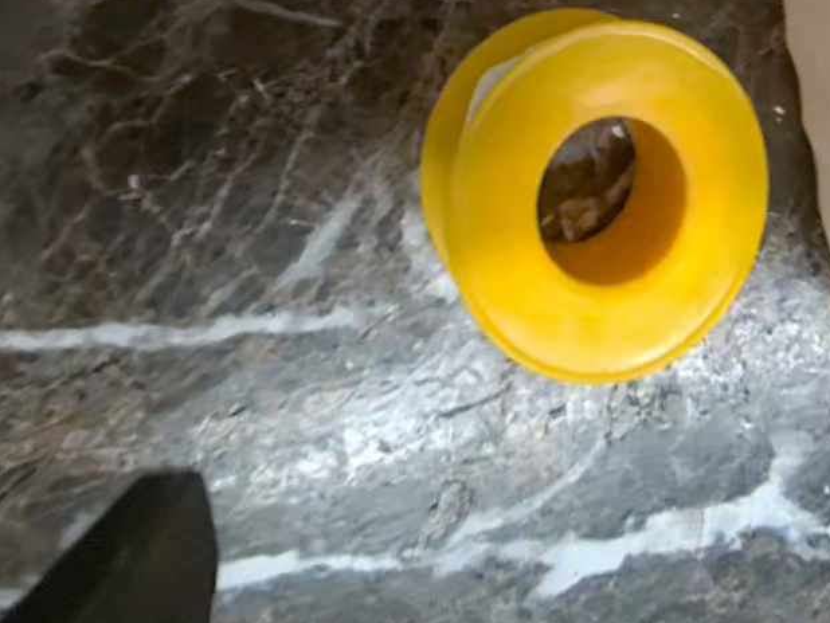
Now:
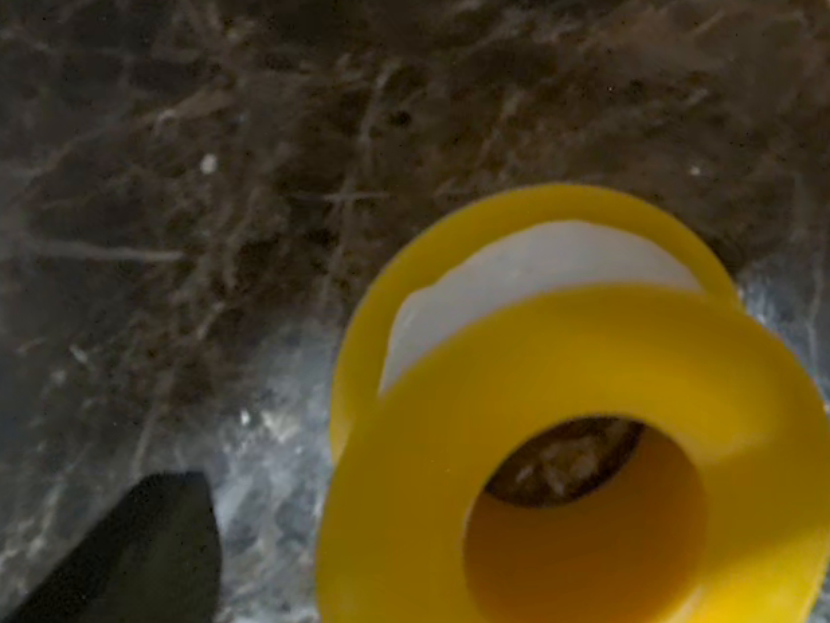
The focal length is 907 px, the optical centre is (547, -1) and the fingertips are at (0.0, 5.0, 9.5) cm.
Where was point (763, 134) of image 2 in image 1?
out of view
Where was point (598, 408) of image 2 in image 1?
[629, 110]
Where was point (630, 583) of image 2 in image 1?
[635, 259]
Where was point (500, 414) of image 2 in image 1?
[572, 101]
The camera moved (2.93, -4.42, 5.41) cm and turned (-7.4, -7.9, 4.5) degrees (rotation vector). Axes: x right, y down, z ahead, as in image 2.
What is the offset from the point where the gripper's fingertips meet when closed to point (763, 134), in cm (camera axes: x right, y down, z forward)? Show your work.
In image 1: out of view, so can't triangulate
Estimated depth ~ 11.9 cm
Right of the camera = (x - centre x) * depth / focal length = (763 - 547) * 11.9 / 907 = 2.8 cm
Down from the camera = (y - centre y) * depth / focal length = (134 - (-1)) * 11.9 / 907 = 1.8 cm
Offset = (right, down, depth) - fingertips = (2.8, 1.8, 11.9) - (0.0, 5.0, 9.5) = (2.8, -3.2, 2.4) cm
Between the fingers? no
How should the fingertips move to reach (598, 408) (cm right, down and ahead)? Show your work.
In image 1: (629, 110)
Lens distortion: small
Corrected for the turn = (629, 110) rotated by (7.4, 7.9, -4.5) degrees = (761, -18)
Parallax in y = -18 - 408 = -426 px
Pixels from centre = -18 - (-1) = -17 px
Depth = (focal length * move down - pixels from centre * move ahead) / parallax = (907 * (-4.42) - (-17) * 5.41) / (-426) = (-4008.94 - (-91.97)) / (-426) = -3916.97 / (-426) = 9.2 cm
Right of the camera ~ 0.5 cm
Down from the camera ~ 3.9 cm
Offset = (right, down, depth) - fingertips = (0.5, 3.9, 9.2) - (0.0, 5.0, 9.5) = (0.5, -1.1, -0.3) cm
Between the fingers? maybe
